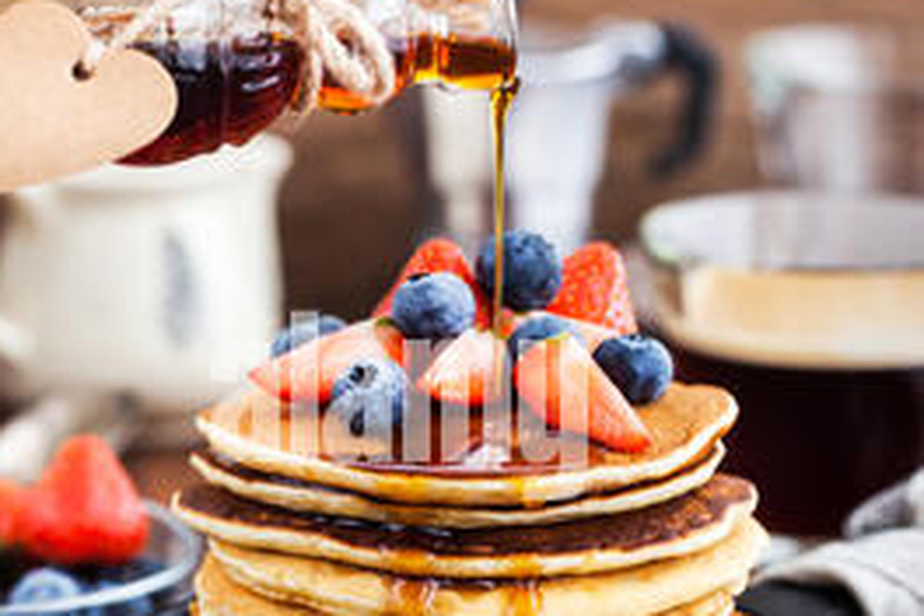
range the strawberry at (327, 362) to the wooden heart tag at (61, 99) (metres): 0.073
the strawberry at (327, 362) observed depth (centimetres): 62.2
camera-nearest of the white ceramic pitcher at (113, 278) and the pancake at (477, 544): pancake
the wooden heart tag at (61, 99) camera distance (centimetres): 59.2
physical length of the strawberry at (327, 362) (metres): 0.029
